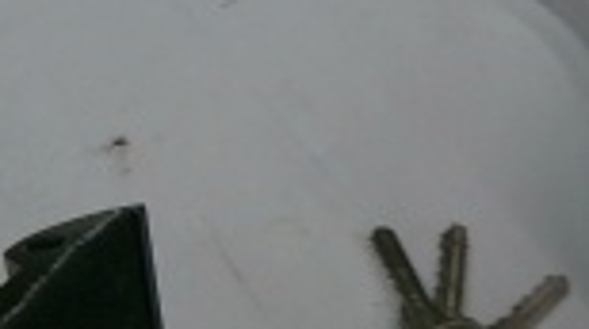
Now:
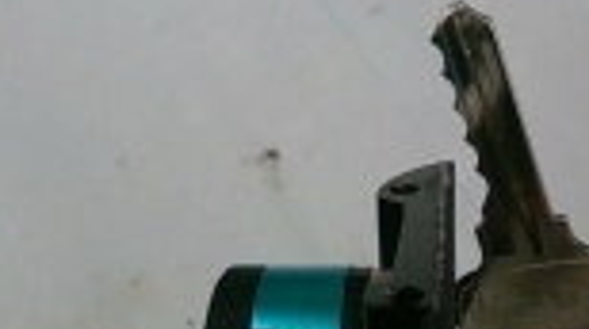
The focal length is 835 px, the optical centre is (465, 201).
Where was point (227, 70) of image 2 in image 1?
[73, 66]
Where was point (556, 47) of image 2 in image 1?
[410, 27]
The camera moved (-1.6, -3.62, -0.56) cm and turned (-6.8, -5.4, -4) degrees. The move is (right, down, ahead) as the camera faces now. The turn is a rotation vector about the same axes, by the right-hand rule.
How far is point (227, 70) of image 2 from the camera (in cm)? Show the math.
Same point in image 1: (73, 66)
Lens distortion: small
Without the rotation = (73, 66) rotated by (6.8, 5.4, 4) degrees = (169, -55)
Shift in y = -55 - 70 = -125 px
Pixels from centre = -55 - 201 = -256 px
Depth = (focal length · move down - pixels from centre · move ahead) / shift = (835 · (-3.62) - (-256) · (-0.56)) / (-125) = (-3022.7 - 143.36) / (-125) = -3166.06 / (-125) = 25.3 cm
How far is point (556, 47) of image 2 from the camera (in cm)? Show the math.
Same point in image 1: (410, 27)
Lens distortion: small
Without the rotation = (410, 27) rotated by (6.8, 5.4, 4) degrees = (504, -80)
Shift in y = -80 - 47 = -127 px
Pixels from centre = -80 - 201 = -281 px
Depth = (focal length · move down - pixels from centre · move ahead) / shift = (835 · (-3.62) - (-281) · (-0.56)) / (-127) = (-3022.7 - 157.36) / (-127) = -3180.06 / (-127) = 25.0 cm
